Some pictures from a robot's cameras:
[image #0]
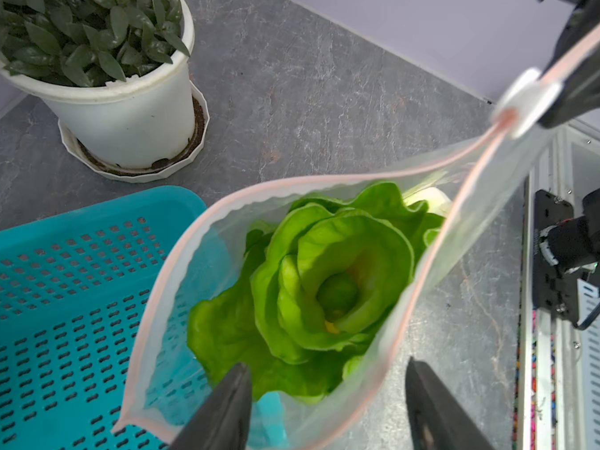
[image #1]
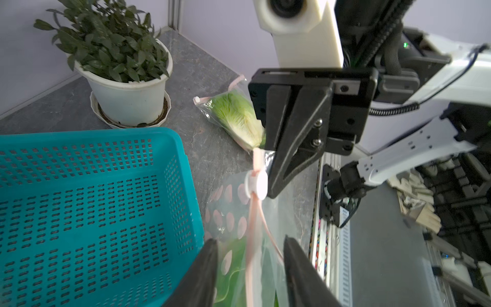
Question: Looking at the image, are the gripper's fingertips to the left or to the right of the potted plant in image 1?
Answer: right

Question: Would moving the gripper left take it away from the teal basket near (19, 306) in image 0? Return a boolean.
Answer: False

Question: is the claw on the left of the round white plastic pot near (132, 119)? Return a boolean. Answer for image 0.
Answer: False

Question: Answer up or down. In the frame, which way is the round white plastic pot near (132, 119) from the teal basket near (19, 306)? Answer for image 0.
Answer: up

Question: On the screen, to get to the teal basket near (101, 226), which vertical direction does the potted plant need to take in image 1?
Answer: down

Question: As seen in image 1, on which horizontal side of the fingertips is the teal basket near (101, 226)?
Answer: left

